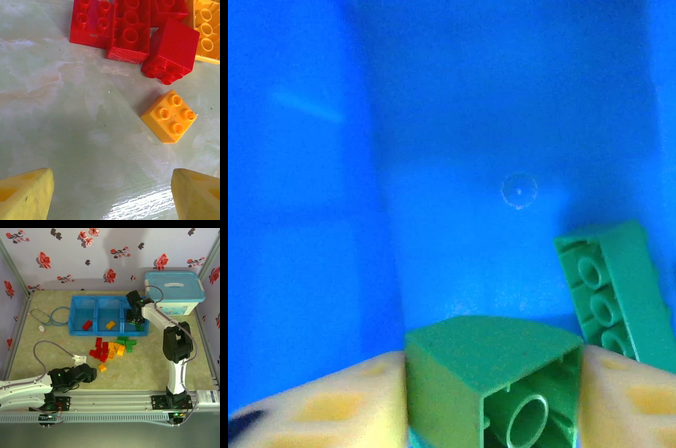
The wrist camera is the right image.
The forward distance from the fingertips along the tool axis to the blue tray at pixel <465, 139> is ten centimetres.
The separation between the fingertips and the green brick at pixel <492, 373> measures two centimetres.
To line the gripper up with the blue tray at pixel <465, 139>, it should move one centimetre left and four centimetres up.
